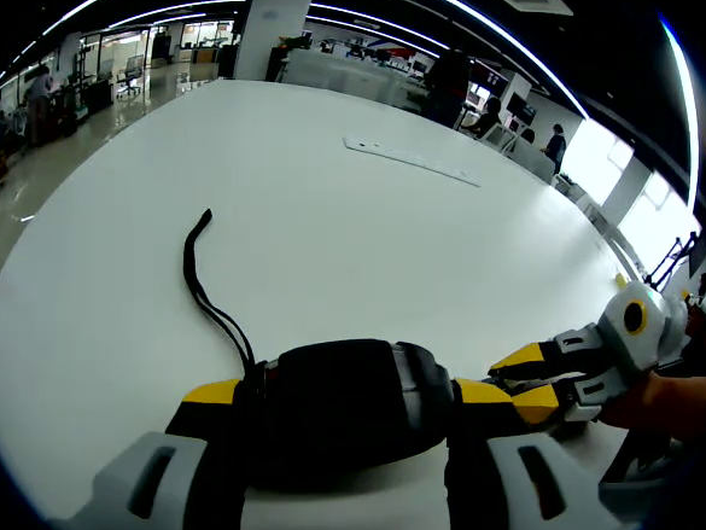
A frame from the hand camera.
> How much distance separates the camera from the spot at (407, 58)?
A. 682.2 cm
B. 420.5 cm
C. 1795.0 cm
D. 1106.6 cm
B. 420.5 cm
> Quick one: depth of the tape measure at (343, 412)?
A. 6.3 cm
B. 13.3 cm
A. 6.3 cm
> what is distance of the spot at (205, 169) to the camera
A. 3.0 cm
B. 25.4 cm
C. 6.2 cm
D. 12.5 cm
B. 25.4 cm
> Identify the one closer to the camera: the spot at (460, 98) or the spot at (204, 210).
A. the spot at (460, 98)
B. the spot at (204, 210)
B. the spot at (204, 210)
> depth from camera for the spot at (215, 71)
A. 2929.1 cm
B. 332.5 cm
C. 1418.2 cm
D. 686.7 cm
B. 332.5 cm
